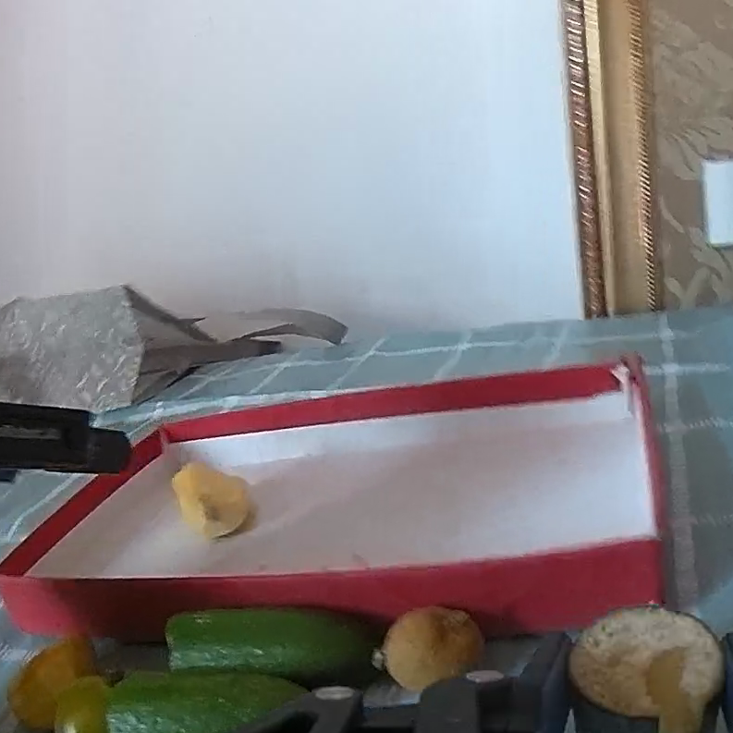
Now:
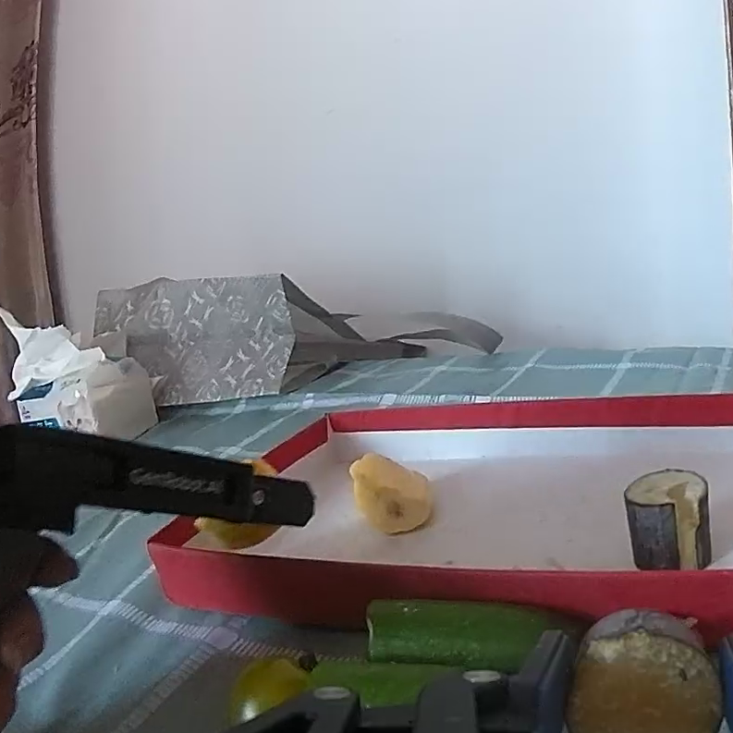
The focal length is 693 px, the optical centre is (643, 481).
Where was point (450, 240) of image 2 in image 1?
[298, 232]
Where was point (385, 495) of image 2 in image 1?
[205, 502]
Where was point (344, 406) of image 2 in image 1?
[186, 413]
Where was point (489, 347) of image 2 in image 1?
[335, 338]
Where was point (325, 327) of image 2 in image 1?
[177, 332]
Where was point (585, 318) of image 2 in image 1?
[433, 299]
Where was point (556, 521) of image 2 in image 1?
[368, 515]
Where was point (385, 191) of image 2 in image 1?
[234, 188]
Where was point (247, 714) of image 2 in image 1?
out of view
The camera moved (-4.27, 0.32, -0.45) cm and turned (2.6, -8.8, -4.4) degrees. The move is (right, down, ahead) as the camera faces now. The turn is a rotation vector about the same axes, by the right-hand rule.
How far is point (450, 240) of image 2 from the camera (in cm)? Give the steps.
Same point in image 1: (298, 232)
Lens distortion: too large to triangulate
Estimated depth: about 82.6 cm
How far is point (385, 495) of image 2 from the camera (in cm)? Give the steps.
Same point in image 1: (205, 502)
Lens distortion: too large to triangulate
Estimated depth: about 32.0 cm
